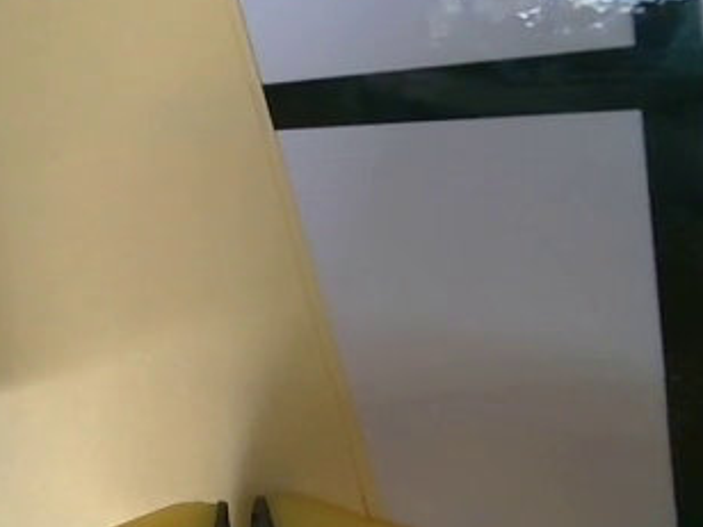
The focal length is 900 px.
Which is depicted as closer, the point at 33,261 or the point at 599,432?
the point at 599,432

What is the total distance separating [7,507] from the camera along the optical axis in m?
0.12

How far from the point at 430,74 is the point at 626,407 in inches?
1.07

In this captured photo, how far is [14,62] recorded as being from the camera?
91 mm

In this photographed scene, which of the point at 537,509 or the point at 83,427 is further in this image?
the point at 83,427

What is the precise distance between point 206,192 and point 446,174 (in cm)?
2.5

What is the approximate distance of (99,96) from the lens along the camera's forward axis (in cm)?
8.5

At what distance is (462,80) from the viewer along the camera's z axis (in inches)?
2.54

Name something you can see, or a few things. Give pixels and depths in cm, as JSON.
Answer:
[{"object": "paper", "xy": [1, 67], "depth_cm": 9.2}]

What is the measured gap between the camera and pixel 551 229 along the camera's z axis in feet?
0.21

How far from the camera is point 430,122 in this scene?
0.221 feet

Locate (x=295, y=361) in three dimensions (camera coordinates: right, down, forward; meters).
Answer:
(-0.005, 0.009, 0.084)

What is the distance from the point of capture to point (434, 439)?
0.08m

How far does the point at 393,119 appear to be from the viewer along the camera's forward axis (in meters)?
0.07

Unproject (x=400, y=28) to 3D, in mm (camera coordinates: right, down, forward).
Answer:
(3, -17, 66)

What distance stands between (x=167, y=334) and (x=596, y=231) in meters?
0.05
